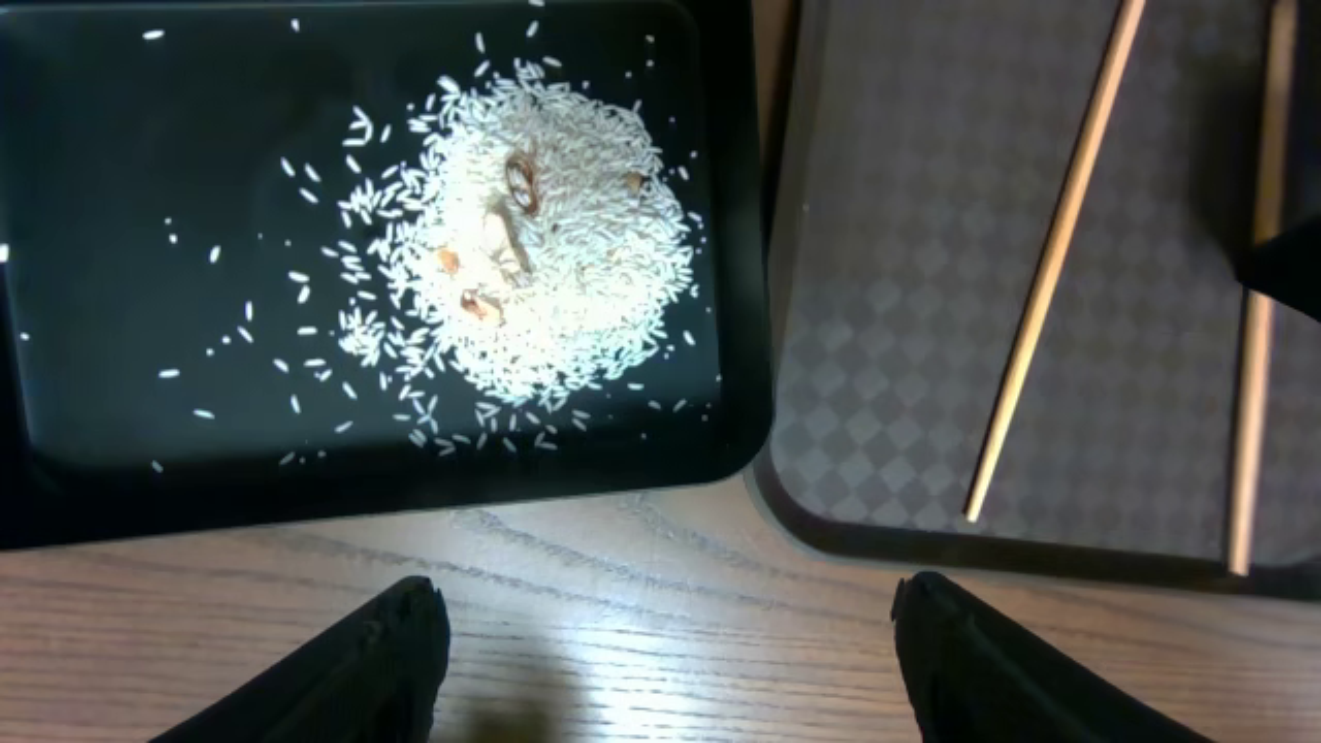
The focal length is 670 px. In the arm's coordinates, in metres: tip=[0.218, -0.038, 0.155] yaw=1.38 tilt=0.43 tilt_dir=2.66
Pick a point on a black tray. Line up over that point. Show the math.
Black tray: at (124, 310)
Where the gripper would land: (604, 441)
Gap right in the image ≈ -0.174 m
Gap up in the image ≈ 0.048 m
Image right, in the arm's axes = (cos(yaw), sin(yaw)) = (cos(1.38), sin(1.38)) = (0.190, 0.982)
Image up, in the arm's axes = (-sin(yaw), cos(yaw)) = (-0.982, 0.190)
Move = gap right × image right + gap up × image up = -0.174 × (0.190, 0.982) + 0.048 × (-0.982, 0.190) = (-0.080, -0.162) m
Target = tip + move = (0.218, -0.038) + (-0.080, -0.162) = (0.138, -0.200) m
Distance to move = √((-0.080)² + (-0.162)²) = 0.181 m
Already lined up (within 0.02 m)? 0.181 ≥ 0.02, so no
